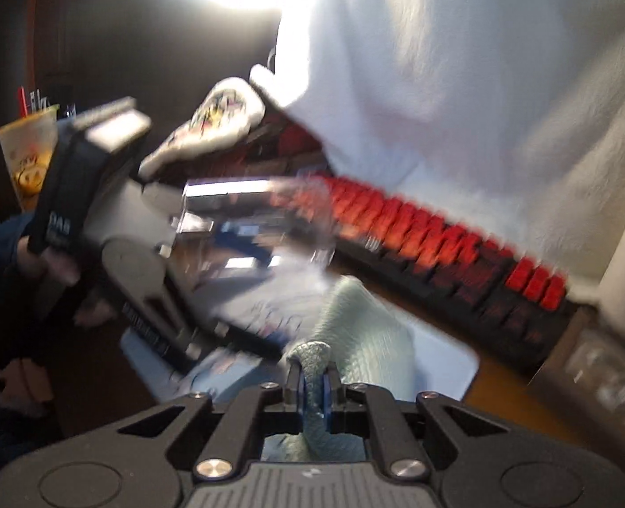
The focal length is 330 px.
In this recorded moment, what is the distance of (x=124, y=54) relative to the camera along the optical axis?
336 mm

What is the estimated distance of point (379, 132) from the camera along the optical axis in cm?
39.9

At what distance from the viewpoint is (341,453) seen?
0.342ft

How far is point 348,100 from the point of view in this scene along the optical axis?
0.389m

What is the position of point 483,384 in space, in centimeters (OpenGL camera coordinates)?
(11.6, -8.5, -18.8)

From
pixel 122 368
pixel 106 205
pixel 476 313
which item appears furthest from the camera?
pixel 476 313

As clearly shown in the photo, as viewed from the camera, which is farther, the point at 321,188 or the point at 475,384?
the point at 321,188

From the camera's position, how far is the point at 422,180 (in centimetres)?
38.1

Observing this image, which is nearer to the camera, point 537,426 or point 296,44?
point 537,426

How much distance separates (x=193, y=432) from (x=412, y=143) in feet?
1.264

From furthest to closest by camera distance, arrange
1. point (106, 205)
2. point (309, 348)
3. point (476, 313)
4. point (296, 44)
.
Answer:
point (296, 44) > point (476, 313) > point (106, 205) > point (309, 348)

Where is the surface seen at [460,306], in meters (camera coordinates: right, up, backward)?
(0.111, -0.037, -0.228)

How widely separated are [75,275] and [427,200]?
0.350m

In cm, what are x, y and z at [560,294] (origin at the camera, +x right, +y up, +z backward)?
(21.8, -2.8, -22.8)

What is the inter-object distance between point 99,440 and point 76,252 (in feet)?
0.434

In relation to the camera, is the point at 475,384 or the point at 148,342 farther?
the point at 475,384

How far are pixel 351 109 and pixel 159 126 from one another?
27.1 centimetres

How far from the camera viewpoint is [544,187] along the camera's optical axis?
0.279m

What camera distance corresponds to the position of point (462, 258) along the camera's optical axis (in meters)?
0.273

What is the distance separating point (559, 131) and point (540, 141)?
2.5 centimetres

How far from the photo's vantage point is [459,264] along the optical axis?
0.264 m

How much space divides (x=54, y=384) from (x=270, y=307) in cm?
18.3

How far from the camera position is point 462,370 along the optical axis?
19.9 centimetres
